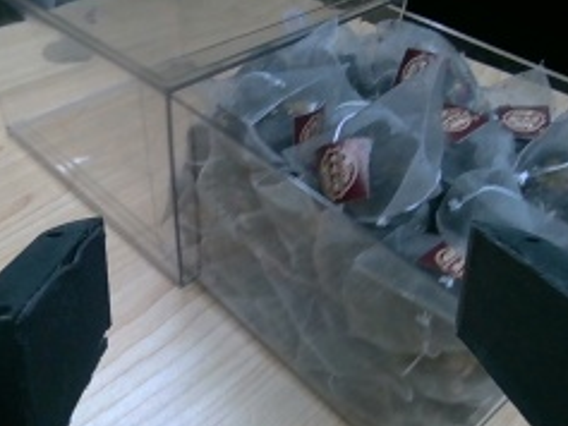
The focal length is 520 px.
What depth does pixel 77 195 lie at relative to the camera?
0.956 ft

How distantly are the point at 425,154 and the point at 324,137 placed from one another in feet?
0.105

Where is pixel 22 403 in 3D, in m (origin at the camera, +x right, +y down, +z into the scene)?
(-0.035, 0.025, 0.065)

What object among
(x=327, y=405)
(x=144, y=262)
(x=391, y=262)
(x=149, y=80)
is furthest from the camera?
(x=144, y=262)

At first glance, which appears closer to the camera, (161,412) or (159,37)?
(161,412)

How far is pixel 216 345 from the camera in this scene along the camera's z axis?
0.231 metres

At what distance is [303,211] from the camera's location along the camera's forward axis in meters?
0.171

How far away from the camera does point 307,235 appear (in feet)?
0.576

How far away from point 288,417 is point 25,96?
0.221 metres

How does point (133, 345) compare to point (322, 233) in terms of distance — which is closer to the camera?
point (322, 233)

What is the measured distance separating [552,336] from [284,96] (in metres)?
0.129

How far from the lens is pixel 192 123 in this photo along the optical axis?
190 mm

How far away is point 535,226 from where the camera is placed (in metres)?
0.172

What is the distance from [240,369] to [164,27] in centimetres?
27.0

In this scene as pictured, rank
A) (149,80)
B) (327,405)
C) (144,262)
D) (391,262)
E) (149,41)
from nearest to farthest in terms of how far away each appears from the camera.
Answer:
(391,262) < (149,80) < (327,405) < (144,262) < (149,41)

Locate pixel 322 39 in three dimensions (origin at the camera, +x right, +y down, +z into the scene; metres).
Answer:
(0.016, -0.073, 0.224)

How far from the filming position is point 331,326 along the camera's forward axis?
7.38 inches

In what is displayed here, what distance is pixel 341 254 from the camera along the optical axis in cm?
16.8

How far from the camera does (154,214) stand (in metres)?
0.234

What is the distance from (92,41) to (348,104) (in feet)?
0.344

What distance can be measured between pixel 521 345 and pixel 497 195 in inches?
3.92

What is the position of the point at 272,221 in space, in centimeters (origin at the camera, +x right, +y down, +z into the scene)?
(-0.5, 0.3, 18.8)

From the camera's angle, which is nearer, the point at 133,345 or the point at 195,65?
the point at 195,65
